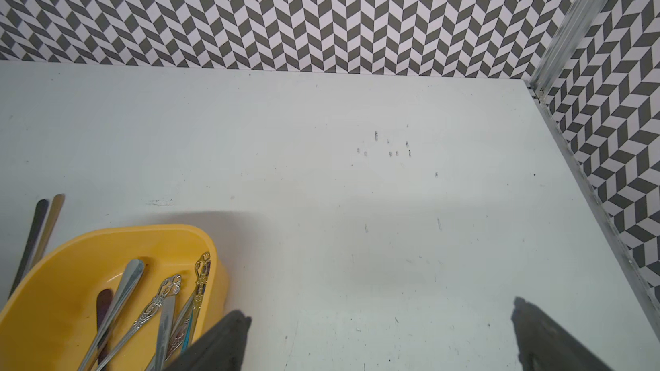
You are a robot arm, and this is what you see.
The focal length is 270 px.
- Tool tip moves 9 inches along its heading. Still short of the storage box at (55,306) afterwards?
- nope
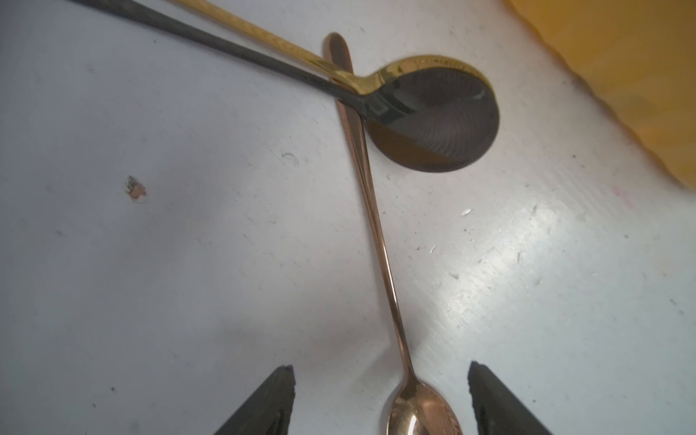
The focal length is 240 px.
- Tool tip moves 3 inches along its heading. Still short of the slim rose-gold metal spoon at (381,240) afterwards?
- nope
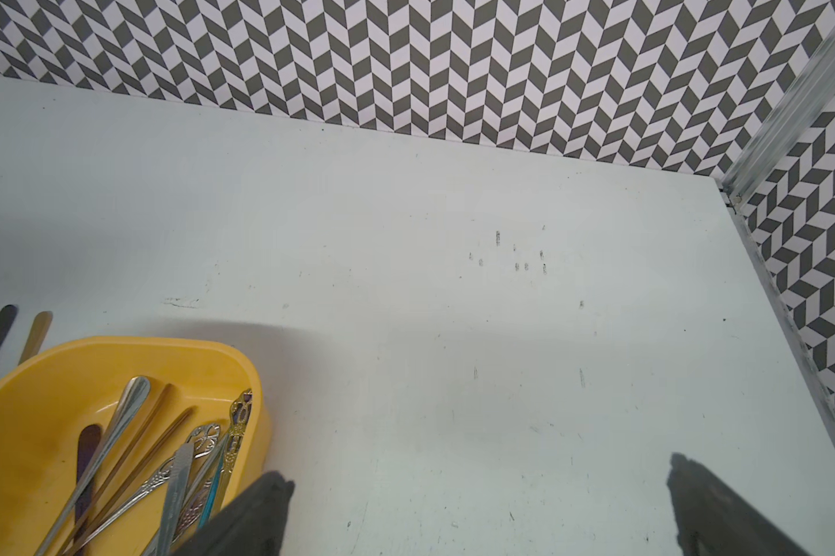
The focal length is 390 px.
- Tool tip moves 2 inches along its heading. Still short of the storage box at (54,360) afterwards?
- yep
